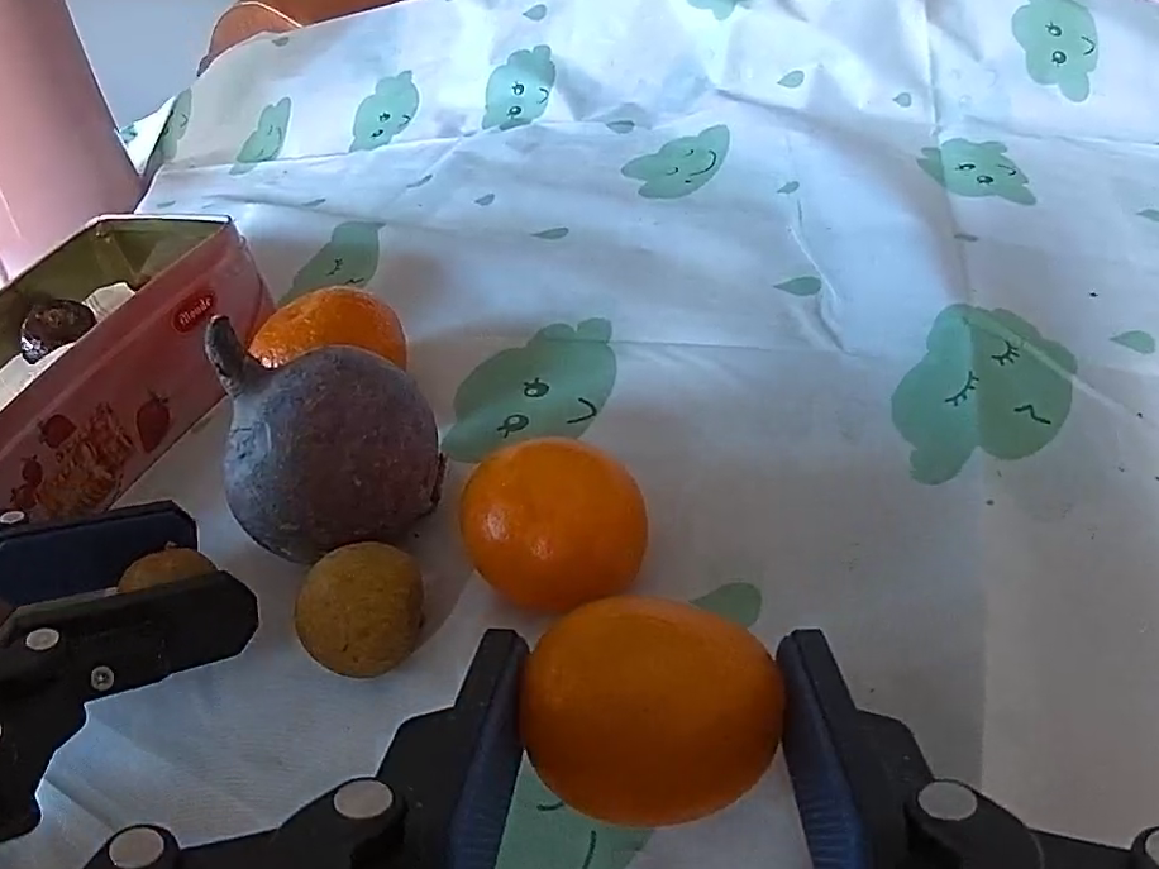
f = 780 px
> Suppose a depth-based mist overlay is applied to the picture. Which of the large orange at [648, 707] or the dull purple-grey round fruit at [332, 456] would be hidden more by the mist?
the dull purple-grey round fruit
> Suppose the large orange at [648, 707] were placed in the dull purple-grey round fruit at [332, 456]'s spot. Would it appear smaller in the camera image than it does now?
yes
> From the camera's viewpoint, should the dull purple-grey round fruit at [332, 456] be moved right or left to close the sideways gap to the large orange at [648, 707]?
right
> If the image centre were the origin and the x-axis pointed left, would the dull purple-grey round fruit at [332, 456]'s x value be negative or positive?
positive
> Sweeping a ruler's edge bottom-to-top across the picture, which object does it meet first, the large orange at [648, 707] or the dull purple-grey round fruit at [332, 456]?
the large orange
